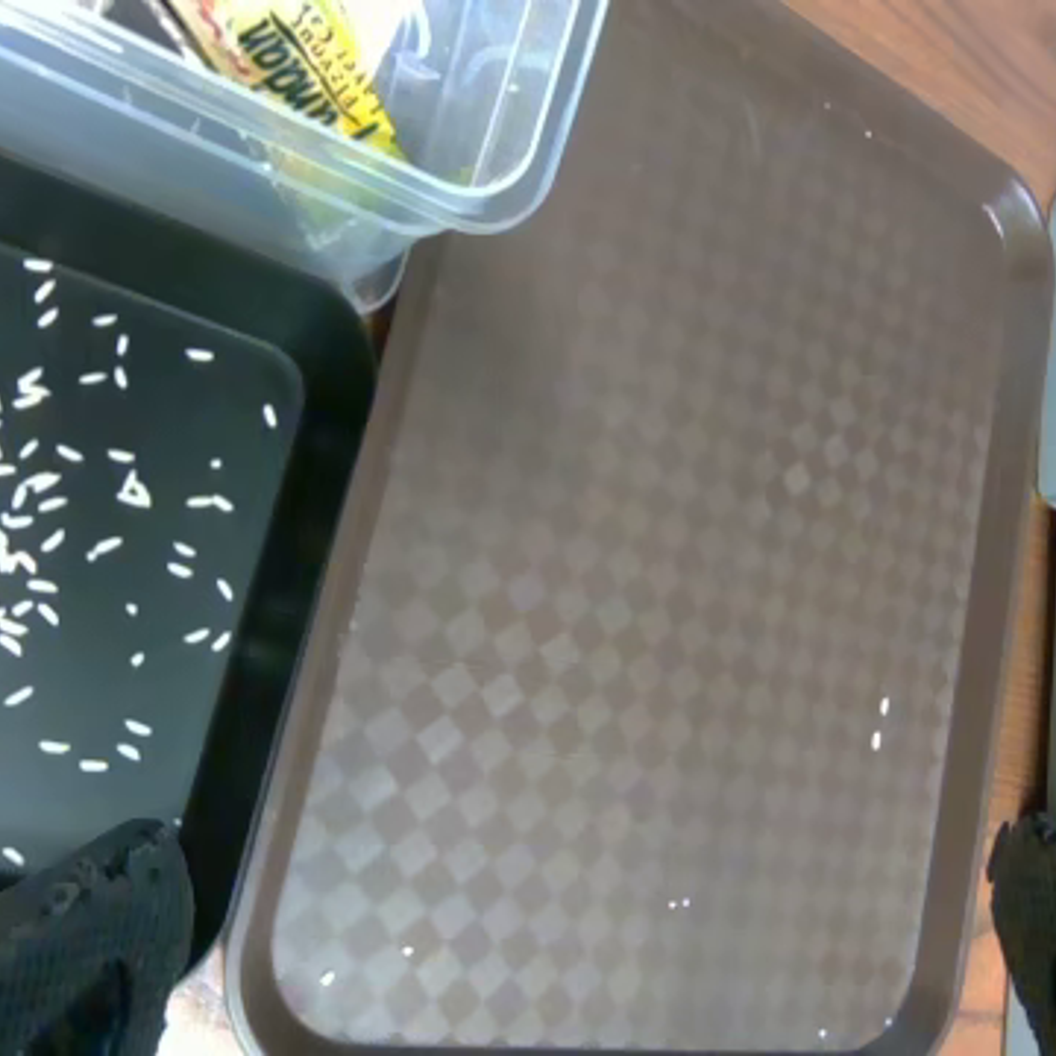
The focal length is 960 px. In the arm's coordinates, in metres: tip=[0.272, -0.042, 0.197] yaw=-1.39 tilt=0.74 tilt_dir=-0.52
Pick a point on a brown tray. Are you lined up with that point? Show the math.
Brown tray: at (620, 837)
Spot straight below the gripper: (217, 701)
Offset right in the picture ≈ 0.136 m
Offset up in the picture ≈ -0.052 m
Picture right, in the arm's axes = (cos(yaw), sin(yaw)) = (cos(-1.39), sin(-1.39)) = (0.180, -0.984)
Picture up, in the arm's axes = (-sin(yaw), cos(yaw)) = (0.984, 0.180)
Move = offset right * picture right + offset up * picture up = 0.136 * (0.180, -0.984) + (-0.052) * (0.984, 0.180) = (-0.027, -0.143) m
Target = tip + move = (0.272, -0.042) + (-0.027, -0.143) = (0.245, -0.185) m
Distance to move = sqrt((-0.027)^2 + (-0.143)^2) = 0.146 m
Lined up (within 0.02 m)? 0.146 >= 0.02, so no
